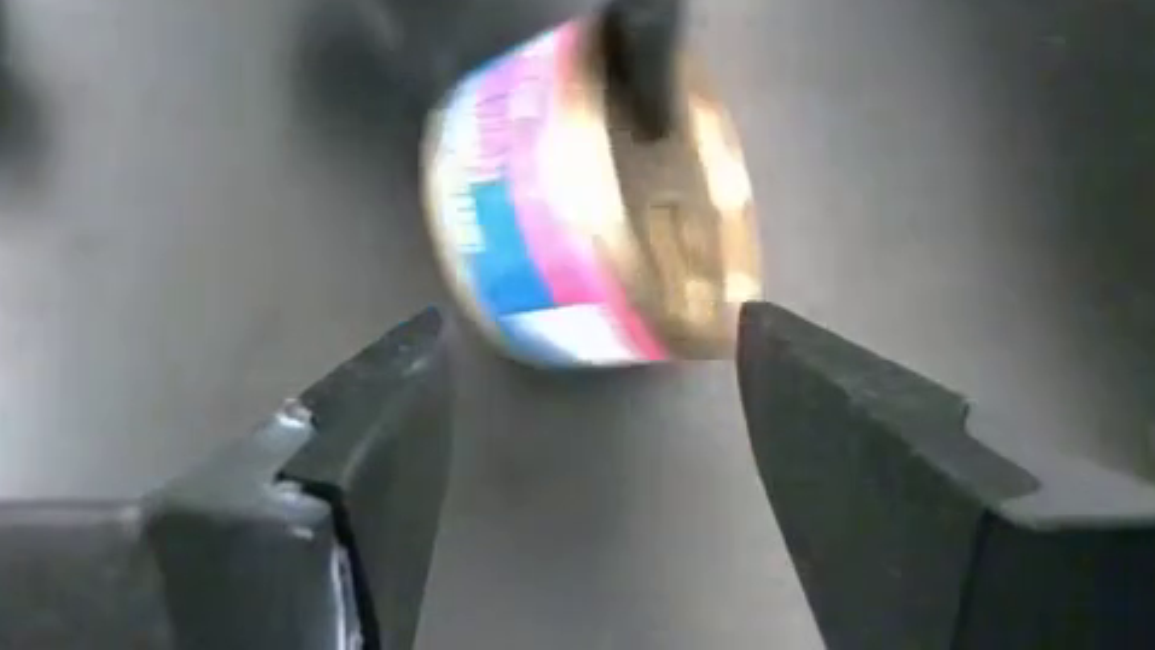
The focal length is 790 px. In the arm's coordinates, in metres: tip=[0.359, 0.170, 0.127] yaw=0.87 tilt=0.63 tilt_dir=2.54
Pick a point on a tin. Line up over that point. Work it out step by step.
Tin: pixel (585, 228)
Spot straight below the gripper: (579, 390)
Gap right in the image ≈ 0.002 m
Gap up in the image ≈ 0.028 m
Image right, in the arm's axes = (cos(yaw), sin(yaw)) = (cos(0.87), sin(0.87)) = (0.645, 0.764)
Image up, in the arm's axes = (-sin(yaw), cos(yaw)) = (-0.764, 0.645)
Move = gap right * image right + gap up * image up = 0.002 * (0.645, 0.764) + 0.028 * (-0.764, 0.645) = (-0.020, 0.020) m
Target = tip + move = (0.359, 0.170) + (-0.020, 0.020) = (0.339, 0.190) m
Length of the move = sqrt((-0.020)^2 + 0.020^2) = 0.028 m
Lined up already (within 0.02 m)? 0.028 >= 0.02, so no
